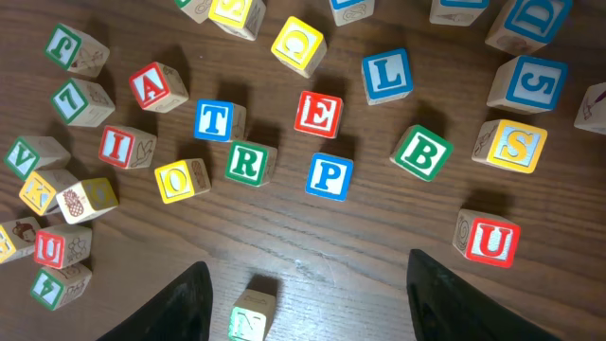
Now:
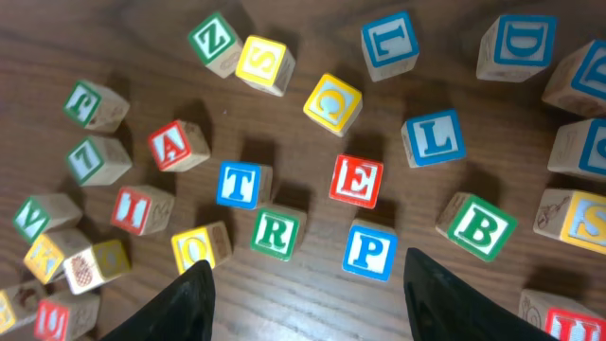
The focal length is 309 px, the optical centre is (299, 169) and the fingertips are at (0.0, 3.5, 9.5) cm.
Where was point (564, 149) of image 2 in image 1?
[499, 85]
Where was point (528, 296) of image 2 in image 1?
[463, 214]
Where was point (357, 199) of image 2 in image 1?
[319, 130]
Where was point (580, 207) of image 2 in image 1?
[505, 133]
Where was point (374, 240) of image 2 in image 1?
[333, 165]
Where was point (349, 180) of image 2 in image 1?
[312, 113]
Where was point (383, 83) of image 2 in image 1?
[346, 28]
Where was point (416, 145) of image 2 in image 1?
[370, 81]
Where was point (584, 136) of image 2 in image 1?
[512, 71]
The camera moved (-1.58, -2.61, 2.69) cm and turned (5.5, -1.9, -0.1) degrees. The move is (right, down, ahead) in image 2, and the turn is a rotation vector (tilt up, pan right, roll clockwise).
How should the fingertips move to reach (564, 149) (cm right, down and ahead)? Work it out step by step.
In image 1: (499, 85)
Lens distortion: small
Without the rotation = (499, 85) rotated by (-5.5, 1.9, 0.1) degrees = (509, 115)
Disparity in x = 509 - 564 = -55 px
Pixels from centre = 509 - 299 = 210 px
Depth = (focal length * move right - pixels from centre * move ahead) / disparity = (309 * (-1.58) - 210 * 2.69) / (-55) = (-488.22 - 564.9) / (-55) = -1053.12 / (-55) = 19.1 cm
Right of the camera ≈ 16.6 cm
Down from the camera ≈ -1.2 cm
Offset = (right, down, depth) - fingertips = (16.6, -1.2, 19.1) - (0.0, 3.5, 9.5) = (16.6, -4.7, 9.6) cm
Between the fingers? no
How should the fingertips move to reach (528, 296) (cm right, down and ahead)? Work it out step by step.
In image 1: (463, 214)
Lens distortion: small
Without the rotation = (463, 214) rotated by (-5.5, 1.9, 0.1) degrees = (480, 246)
Disparity in y = 246 - 296 = -50 px
Pixels from centre = 246 - 169 = 77 px
Depth = (focal length * move down - pixels from centre * move ahead) / disparity = (309 * (-2.61) - 77 * 2.69) / (-50) = (-806.49 - 207.13) / (-50) = -1013.62 / (-50) = 20.3 cm
Right of the camera ≈ 15.3 cm
Down from the camera ≈ 8.5 cm
Offset = (right, down, depth) - fingertips = (15.3, 8.5, 20.3) - (0.0, 3.5, 9.5) = (15.3, 5.0, 10.8) cm
Between the fingers? no
